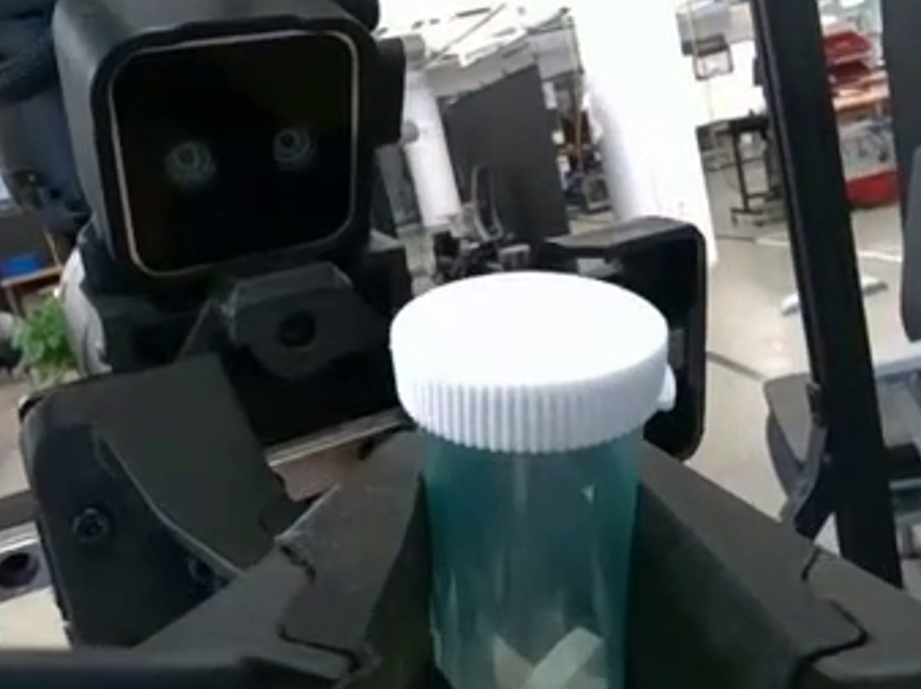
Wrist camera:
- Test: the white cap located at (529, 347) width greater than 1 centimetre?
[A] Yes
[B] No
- A
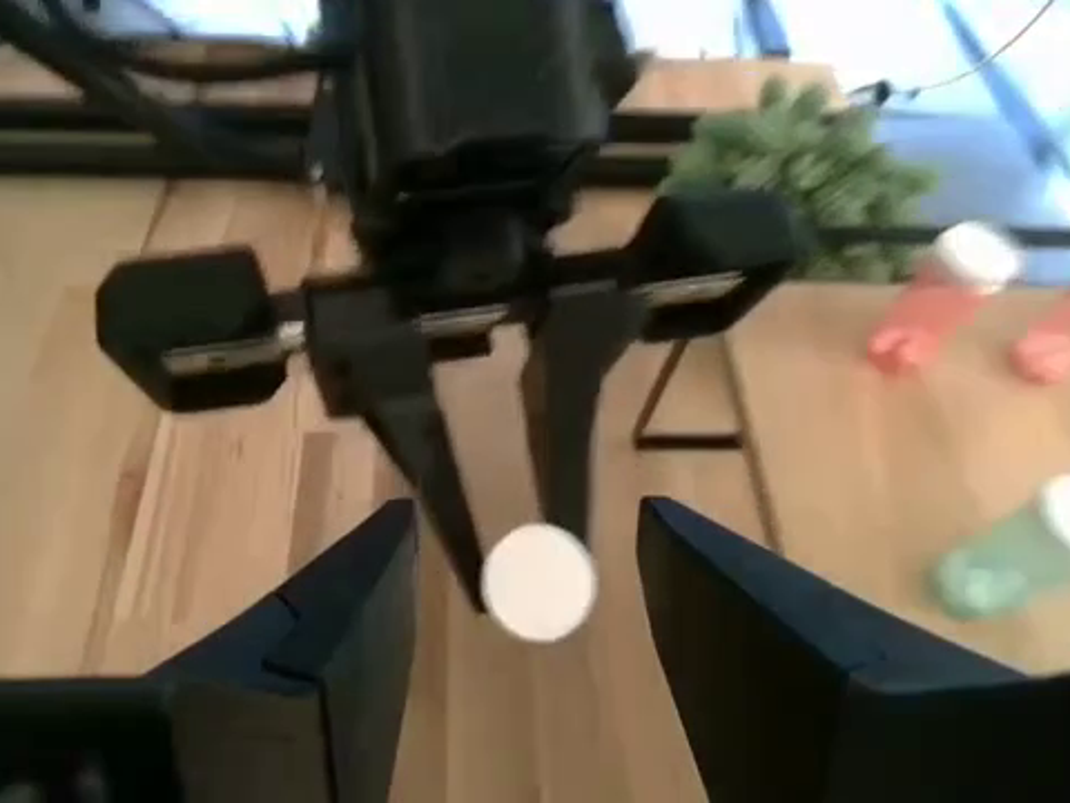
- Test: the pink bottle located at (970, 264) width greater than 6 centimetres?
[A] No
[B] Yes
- A
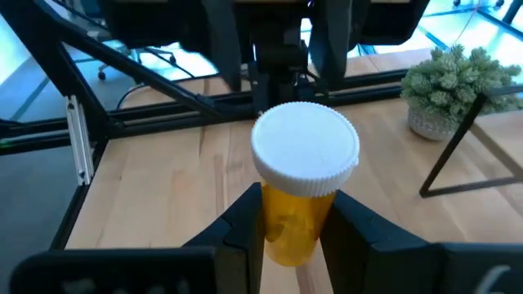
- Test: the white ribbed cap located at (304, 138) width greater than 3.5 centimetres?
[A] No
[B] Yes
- A
